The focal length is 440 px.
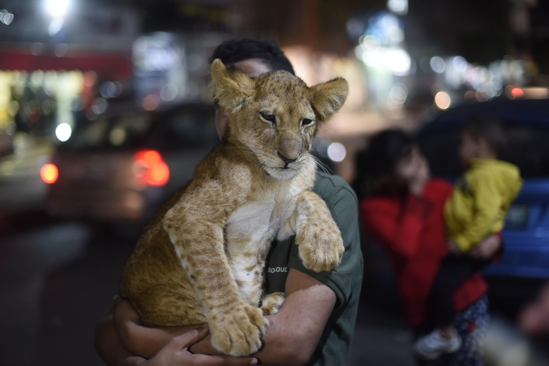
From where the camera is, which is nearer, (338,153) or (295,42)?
(338,153)

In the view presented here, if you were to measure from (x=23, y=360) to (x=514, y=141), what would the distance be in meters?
4.98

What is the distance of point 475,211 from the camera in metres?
3.19

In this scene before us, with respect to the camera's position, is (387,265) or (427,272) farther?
(387,265)

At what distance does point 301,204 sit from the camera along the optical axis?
5.49 feet

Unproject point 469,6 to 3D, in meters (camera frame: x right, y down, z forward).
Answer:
(12.44, -11.30, 28.02)

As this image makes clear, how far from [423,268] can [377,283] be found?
1675 millimetres

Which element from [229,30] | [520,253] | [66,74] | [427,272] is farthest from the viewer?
[229,30]

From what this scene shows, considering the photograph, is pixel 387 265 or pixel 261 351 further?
pixel 387 265

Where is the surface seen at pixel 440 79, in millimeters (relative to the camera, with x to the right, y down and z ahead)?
(14647, -9127, 38719)

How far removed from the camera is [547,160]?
3.99m

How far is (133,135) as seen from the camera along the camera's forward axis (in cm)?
672

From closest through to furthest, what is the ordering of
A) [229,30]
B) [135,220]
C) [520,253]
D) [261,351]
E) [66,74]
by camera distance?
1. [261,351]
2. [520,253]
3. [135,220]
4. [66,74]
5. [229,30]

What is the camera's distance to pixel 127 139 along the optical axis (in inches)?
265

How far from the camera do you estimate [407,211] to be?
10.6ft

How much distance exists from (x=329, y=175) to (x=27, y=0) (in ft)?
39.8

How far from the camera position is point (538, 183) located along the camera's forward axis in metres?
3.90

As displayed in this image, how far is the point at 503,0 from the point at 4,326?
1071 inches

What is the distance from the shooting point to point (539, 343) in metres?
3.53

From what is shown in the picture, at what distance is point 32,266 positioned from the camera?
239 inches

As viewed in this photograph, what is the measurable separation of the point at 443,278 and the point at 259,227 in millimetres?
2055

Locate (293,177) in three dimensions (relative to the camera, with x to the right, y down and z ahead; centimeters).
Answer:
(8, -2, 174)

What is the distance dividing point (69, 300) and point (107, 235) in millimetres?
2549
